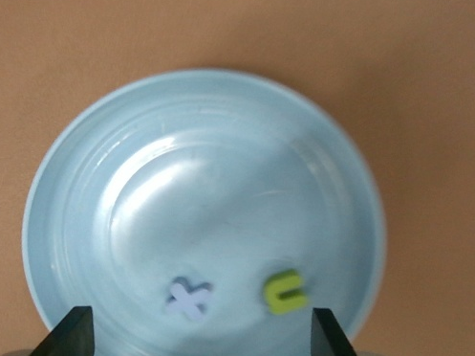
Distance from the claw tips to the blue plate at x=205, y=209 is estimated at 3.0 in.
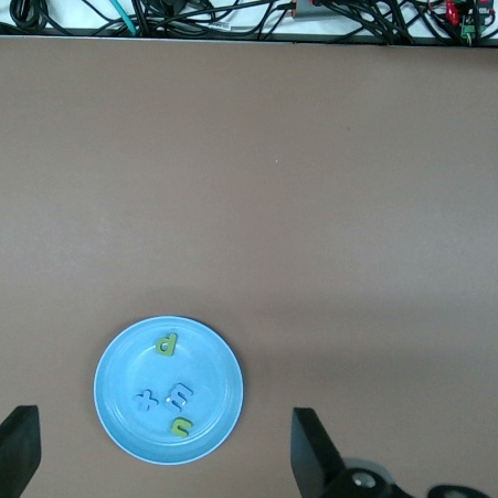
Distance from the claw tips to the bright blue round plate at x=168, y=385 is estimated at 17.3 in.
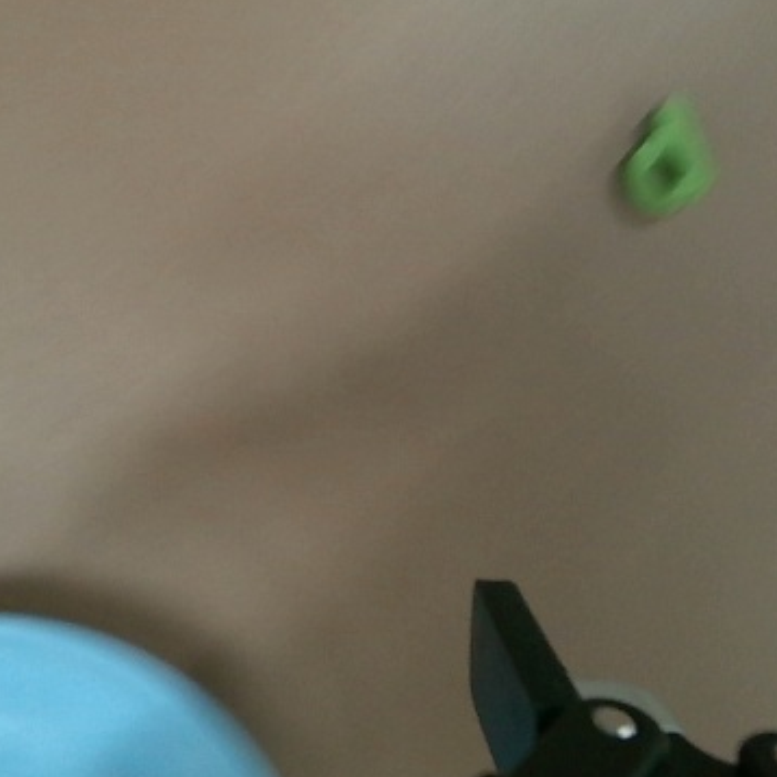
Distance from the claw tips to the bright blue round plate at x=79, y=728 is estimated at 5.0 in.
